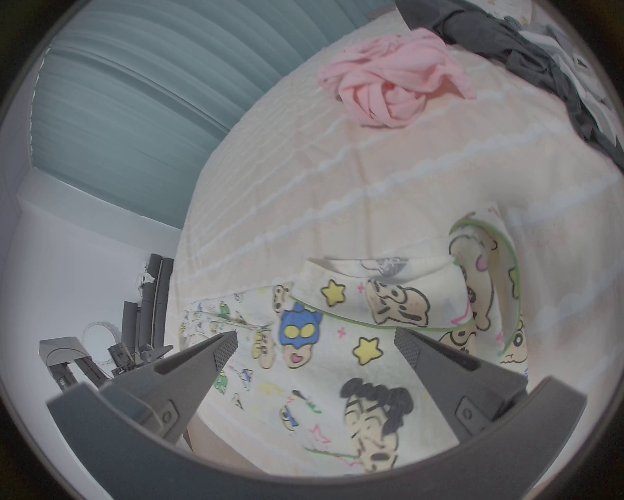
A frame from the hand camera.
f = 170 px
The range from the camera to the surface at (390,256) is 0.138 m.
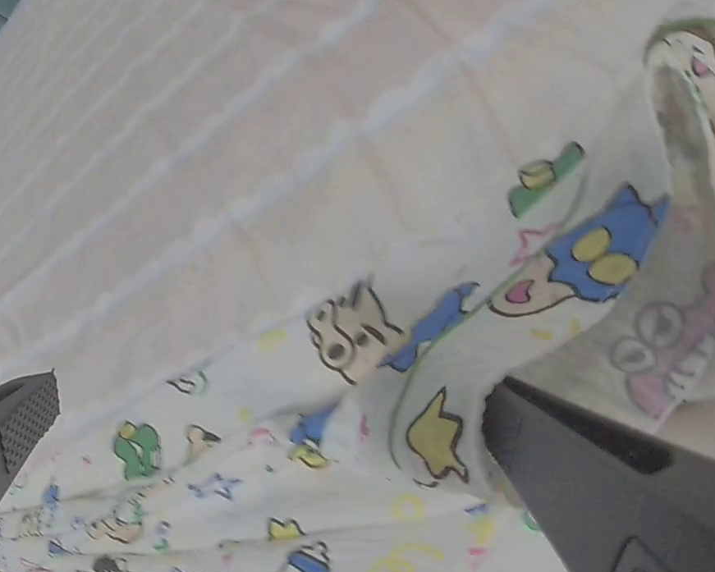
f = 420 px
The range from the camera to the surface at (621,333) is 0.166 m.
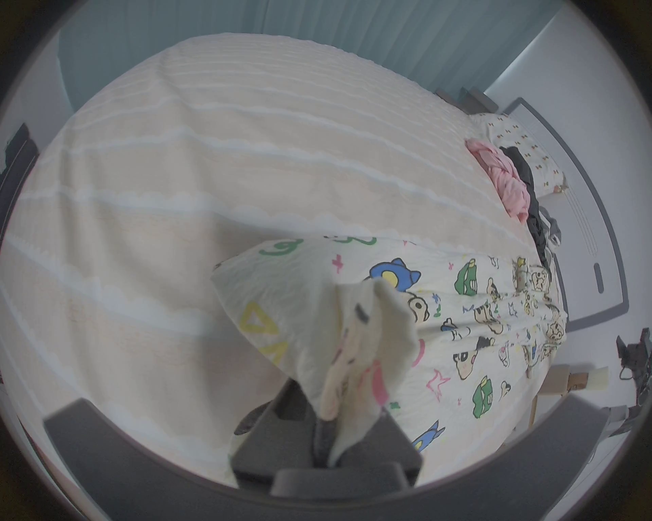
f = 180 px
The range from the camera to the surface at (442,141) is 0.310 m.
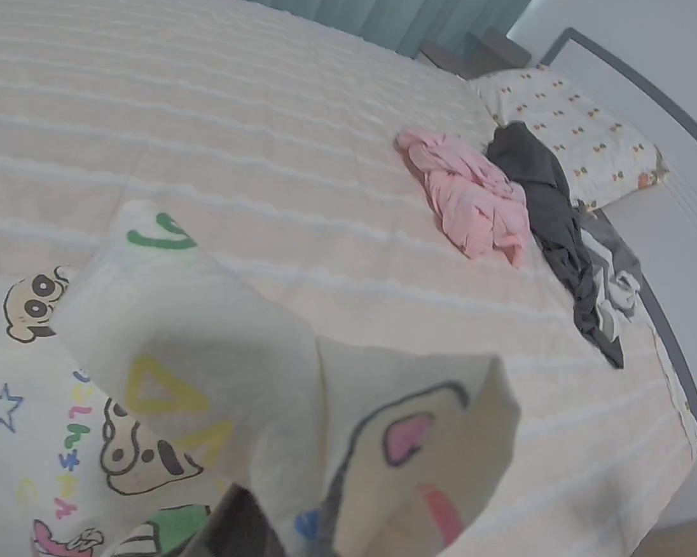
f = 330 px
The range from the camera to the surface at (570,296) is 0.549 m.
